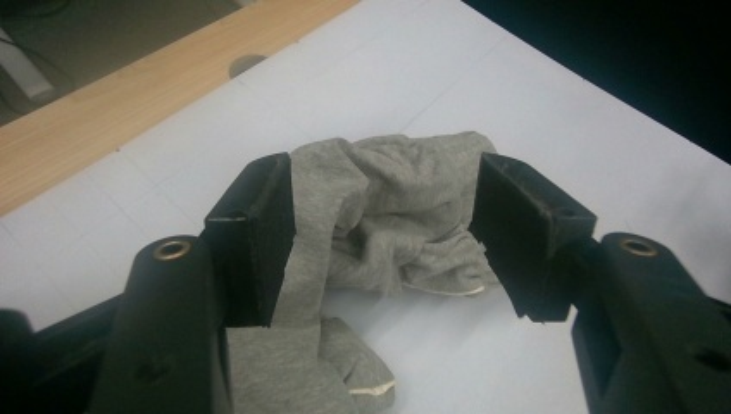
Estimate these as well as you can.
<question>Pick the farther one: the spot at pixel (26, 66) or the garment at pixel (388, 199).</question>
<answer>spot at pixel (26, 66)</answer>
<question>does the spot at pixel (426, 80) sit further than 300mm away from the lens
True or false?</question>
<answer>True</answer>
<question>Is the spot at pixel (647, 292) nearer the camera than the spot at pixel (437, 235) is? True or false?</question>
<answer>True</answer>
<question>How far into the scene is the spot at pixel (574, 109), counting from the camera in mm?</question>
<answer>389</answer>
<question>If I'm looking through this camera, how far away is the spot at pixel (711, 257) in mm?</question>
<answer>321</answer>
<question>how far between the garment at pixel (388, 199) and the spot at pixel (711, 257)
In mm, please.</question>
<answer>304</answer>
